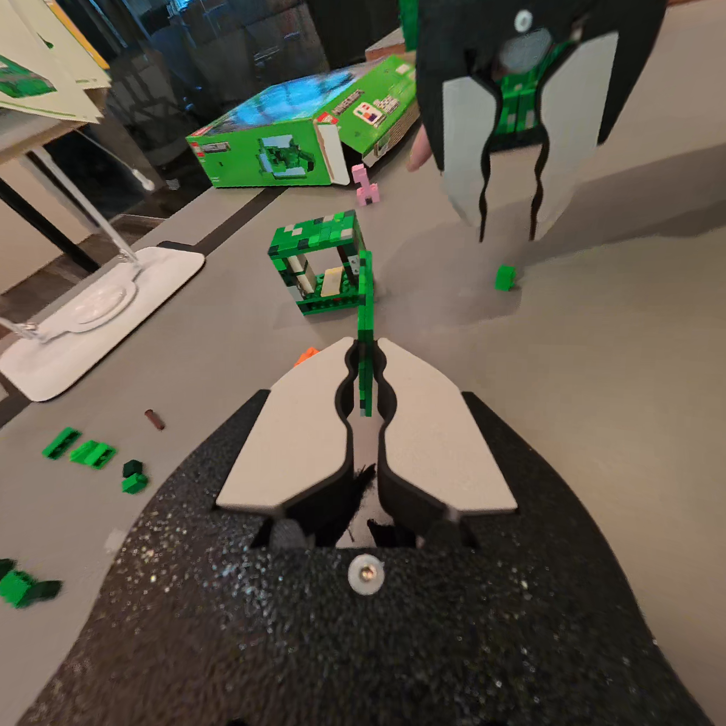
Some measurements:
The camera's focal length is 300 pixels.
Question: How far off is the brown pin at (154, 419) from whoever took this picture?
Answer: I'd estimate 234 millimetres.

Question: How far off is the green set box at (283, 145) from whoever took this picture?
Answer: I'd estimate 399 millimetres.

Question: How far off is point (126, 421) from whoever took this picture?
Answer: I'd estimate 248 millimetres.

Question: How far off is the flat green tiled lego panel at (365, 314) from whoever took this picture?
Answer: I'd estimate 126 millimetres.

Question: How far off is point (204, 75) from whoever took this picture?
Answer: I'd estimate 3135 millimetres.

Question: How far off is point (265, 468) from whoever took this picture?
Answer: I'd estimate 71 millimetres.

